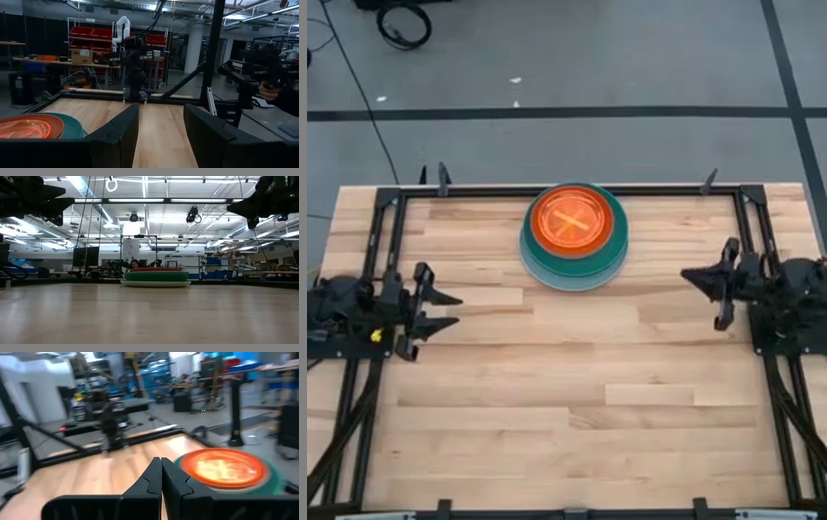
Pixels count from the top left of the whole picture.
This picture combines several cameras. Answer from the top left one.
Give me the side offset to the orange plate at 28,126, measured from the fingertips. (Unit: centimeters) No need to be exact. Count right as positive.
-32
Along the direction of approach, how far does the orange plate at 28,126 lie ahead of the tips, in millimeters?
227
